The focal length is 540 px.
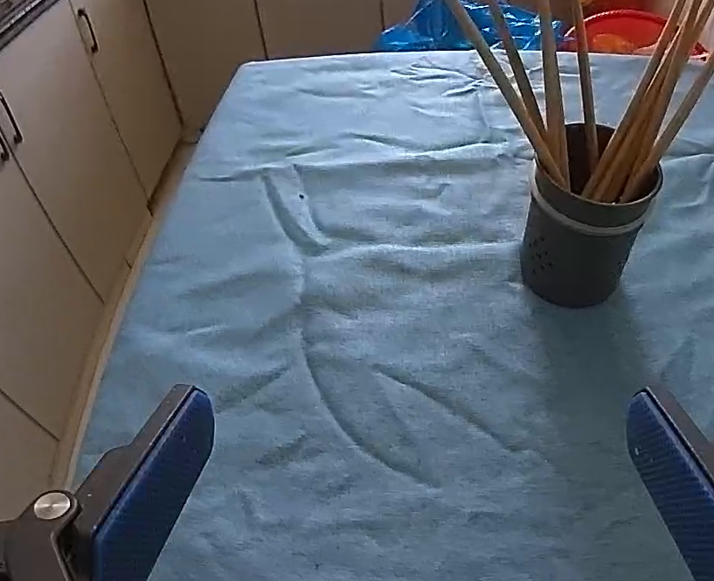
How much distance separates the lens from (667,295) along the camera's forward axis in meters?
0.342

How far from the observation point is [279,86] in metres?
0.578

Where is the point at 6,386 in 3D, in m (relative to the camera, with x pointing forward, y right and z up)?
(0.900, -0.705, -0.204)

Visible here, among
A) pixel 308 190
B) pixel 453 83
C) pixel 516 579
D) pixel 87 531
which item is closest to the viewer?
pixel 87 531

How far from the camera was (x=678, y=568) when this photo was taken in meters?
0.227

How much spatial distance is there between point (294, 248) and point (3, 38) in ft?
3.020

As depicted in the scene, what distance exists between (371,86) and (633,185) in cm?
34.2

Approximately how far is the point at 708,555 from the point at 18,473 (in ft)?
3.848

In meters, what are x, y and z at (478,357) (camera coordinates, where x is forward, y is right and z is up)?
(0.335, 0.077, -0.043)

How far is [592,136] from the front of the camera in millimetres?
311

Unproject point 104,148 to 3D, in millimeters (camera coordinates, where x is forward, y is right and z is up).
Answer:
(1276, -677, 355)

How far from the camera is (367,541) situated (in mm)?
270

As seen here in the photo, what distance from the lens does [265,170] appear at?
18.74 inches

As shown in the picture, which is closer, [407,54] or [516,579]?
[516,579]

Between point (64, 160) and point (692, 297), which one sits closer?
point (692, 297)

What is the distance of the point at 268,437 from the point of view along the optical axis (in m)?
0.316

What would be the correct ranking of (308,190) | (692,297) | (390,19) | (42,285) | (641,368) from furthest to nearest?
(390,19), (42,285), (308,190), (692,297), (641,368)

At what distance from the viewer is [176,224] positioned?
444mm

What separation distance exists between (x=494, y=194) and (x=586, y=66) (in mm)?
150

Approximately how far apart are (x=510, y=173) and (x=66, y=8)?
116.0cm

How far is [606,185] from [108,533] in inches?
12.48

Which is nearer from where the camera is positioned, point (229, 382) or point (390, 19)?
point (229, 382)

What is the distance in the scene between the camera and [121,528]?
77mm
